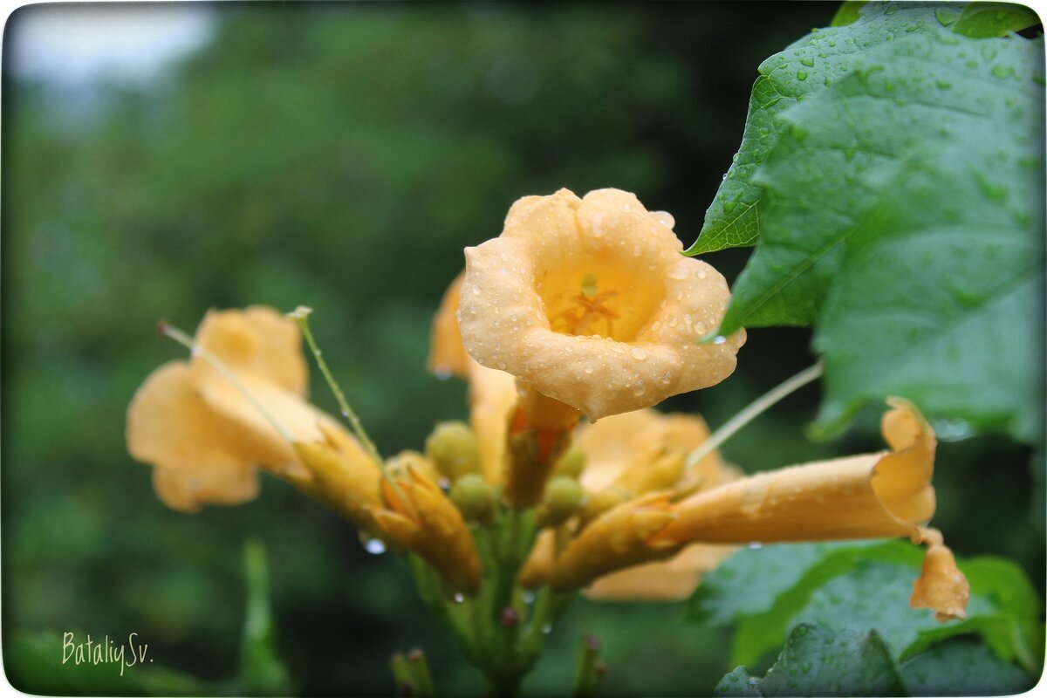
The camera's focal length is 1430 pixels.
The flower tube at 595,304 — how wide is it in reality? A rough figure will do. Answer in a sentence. I'd say 45mm.
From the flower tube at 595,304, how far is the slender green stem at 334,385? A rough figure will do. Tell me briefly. Best guess: 55mm.
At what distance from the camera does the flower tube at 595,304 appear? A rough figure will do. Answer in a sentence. Its depth is about 242mm.
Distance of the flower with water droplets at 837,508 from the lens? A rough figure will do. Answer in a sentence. The camera is 260mm from the flower with water droplets at 837,508.
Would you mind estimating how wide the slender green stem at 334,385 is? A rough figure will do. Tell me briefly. Around 2mm across.
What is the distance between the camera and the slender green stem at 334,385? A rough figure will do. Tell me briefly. About 266mm from the camera.
